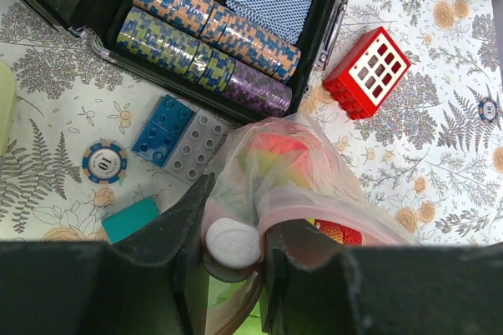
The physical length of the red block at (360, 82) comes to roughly ten centimetres.
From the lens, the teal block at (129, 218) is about thirty-four centimetres away.
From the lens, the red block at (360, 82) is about forty-one centimetres away.
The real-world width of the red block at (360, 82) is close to seven centimetres.
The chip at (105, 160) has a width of four centimetres.
